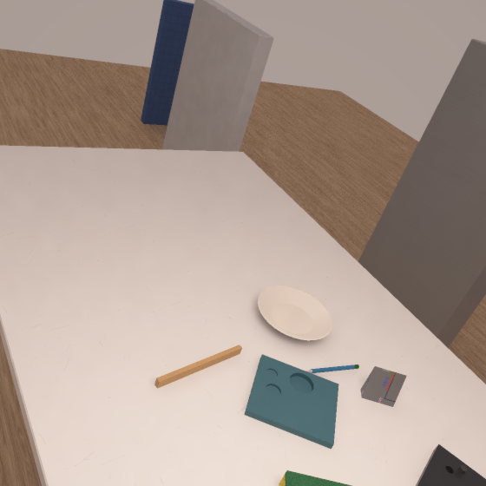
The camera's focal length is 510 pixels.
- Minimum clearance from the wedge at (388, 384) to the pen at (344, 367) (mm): 45
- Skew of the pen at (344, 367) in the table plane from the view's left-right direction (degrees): 21
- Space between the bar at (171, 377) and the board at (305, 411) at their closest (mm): 37
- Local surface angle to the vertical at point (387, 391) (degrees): 18
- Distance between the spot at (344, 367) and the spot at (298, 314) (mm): 151
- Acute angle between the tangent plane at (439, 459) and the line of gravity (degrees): 90
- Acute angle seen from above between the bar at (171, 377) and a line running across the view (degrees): 40
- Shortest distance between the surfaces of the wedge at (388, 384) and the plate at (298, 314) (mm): 115
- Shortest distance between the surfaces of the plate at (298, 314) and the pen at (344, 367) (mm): 56
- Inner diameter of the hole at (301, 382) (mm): 45
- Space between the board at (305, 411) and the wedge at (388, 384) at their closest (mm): 48
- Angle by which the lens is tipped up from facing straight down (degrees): 58
